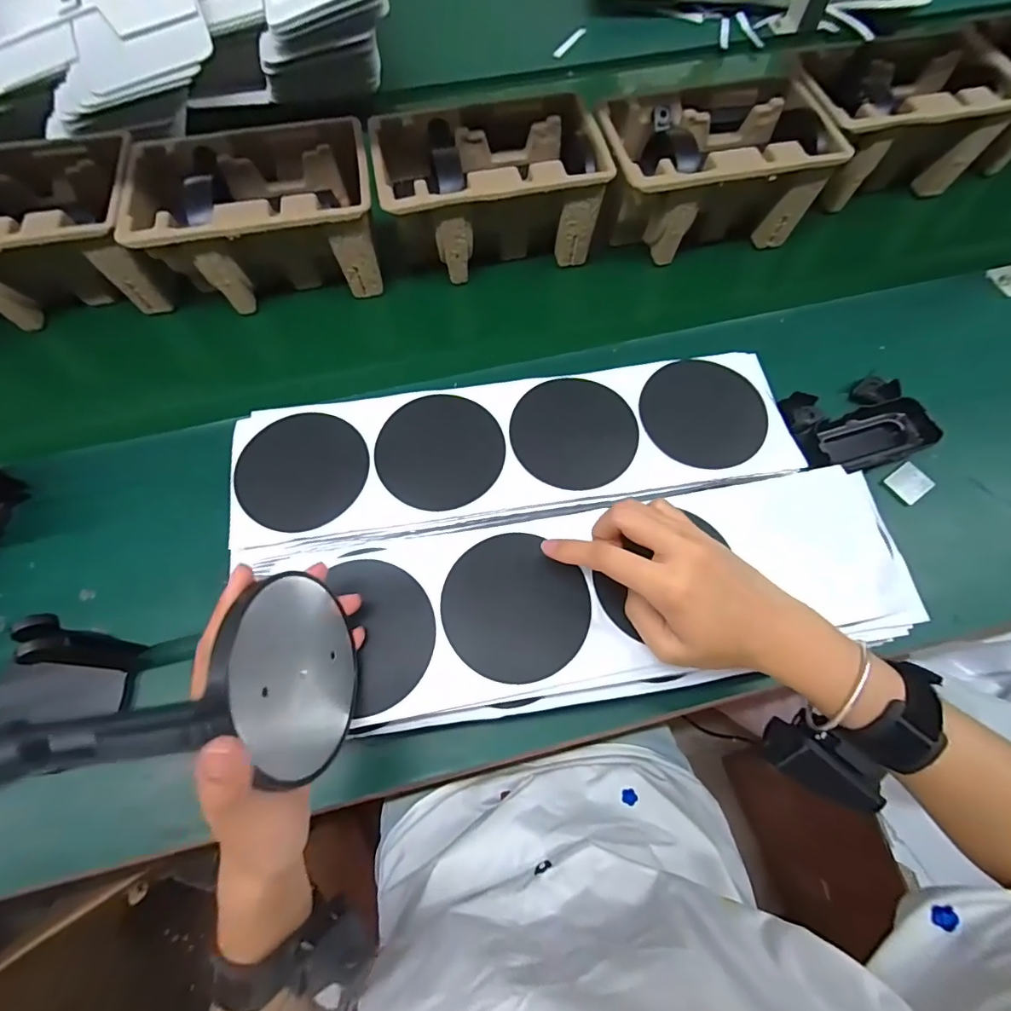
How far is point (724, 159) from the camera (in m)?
0.482
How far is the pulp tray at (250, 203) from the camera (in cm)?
50.8
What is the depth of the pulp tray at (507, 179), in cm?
52.8
